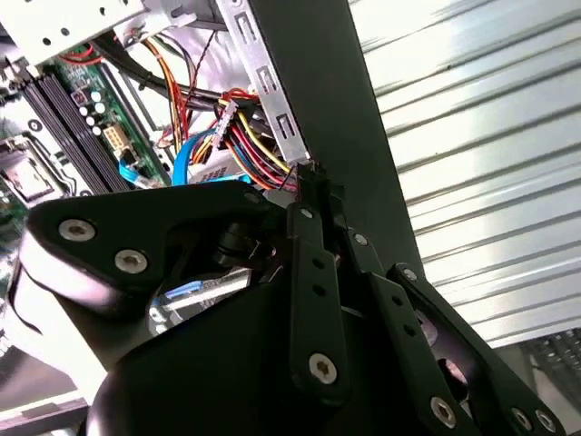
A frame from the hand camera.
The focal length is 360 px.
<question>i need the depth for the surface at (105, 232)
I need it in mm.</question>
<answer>~73 mm</answer>
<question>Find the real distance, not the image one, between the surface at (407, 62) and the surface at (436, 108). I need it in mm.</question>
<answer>~52 mm</answer>
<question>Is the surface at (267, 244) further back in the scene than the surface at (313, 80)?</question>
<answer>No</answer>
